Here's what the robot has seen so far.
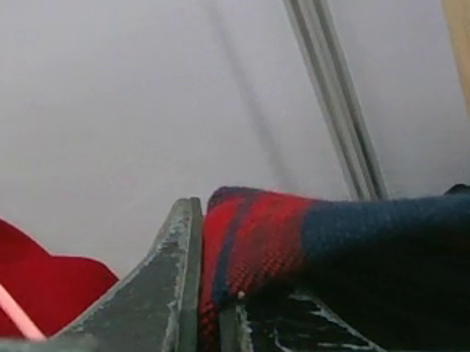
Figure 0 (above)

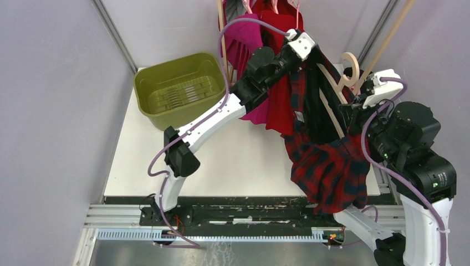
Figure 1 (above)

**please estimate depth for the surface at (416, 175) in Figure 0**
It's roughly 769 millimetres from the lens.

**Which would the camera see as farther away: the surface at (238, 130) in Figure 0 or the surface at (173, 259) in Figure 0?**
It would be the surface at (238, 130) in Figure 0.

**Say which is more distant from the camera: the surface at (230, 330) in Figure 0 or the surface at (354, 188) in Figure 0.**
The surface at (354, 188) in Figure 0 lies farther out.

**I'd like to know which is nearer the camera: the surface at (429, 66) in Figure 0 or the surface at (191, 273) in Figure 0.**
The surface at (191, 273) in Figure 0, I think.

